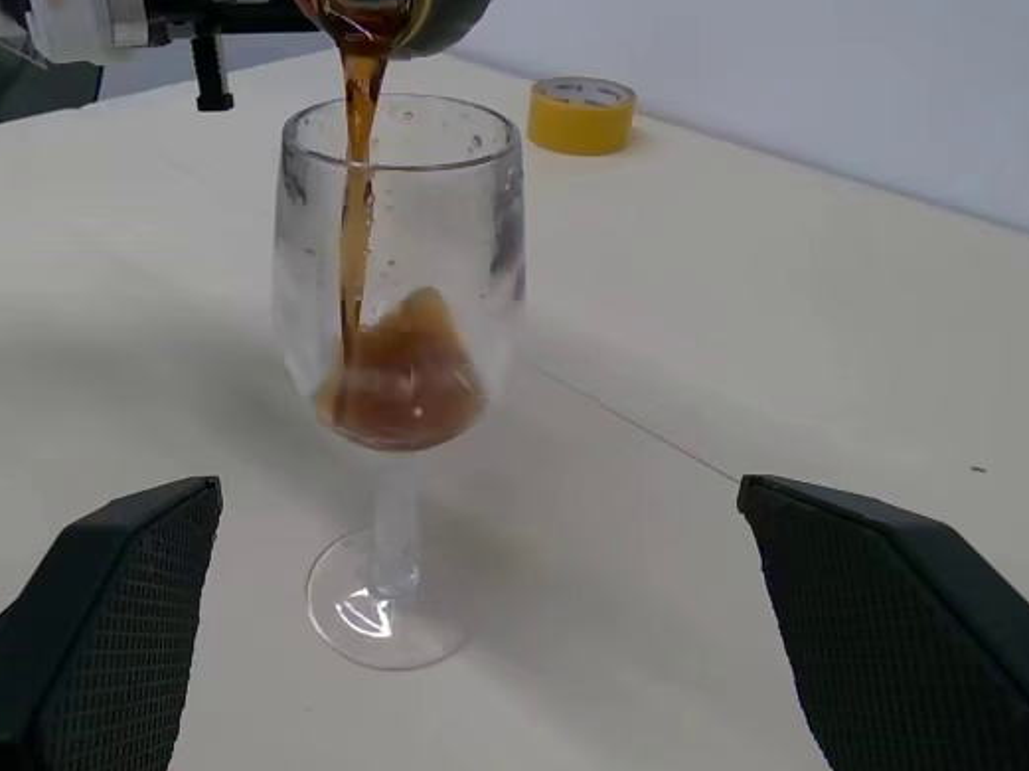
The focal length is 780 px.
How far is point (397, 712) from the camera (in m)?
0.266
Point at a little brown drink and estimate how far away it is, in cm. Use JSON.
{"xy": [399, 388], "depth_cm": 20.8}
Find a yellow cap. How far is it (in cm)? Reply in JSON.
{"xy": [579, 115], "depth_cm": 64.3}
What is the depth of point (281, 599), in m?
0.301
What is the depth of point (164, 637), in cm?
8.1
